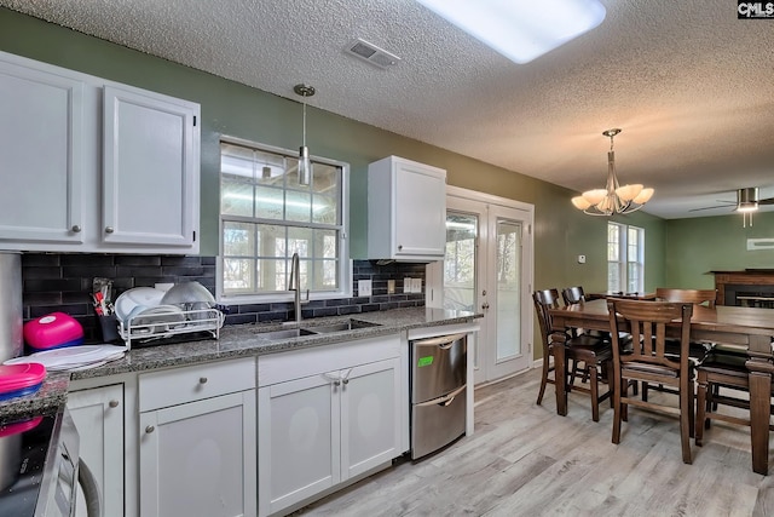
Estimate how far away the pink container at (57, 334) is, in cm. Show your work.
Endpoints: (23, 338), (82, 327)
Actual size ≈ 25.6 cm
Apparent size = √((82 − 23)² + (338 − 327)²) = 60 px
Focal length ≈ 370 px
Depth = focal length × actual size / apparent size = 370 × 25.6 / 60 = 157.9 cm
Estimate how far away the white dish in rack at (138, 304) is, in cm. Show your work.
Endpoints: (115, 314), (164, 291)
Actual size ≈ 26.4 cm
Apparent size = √((164 − 115)² + (314 − 291)²) = 54 px
Depth = focal length × actual size / apparent size = 370 × 26.4 / 54 = 180.9 cm
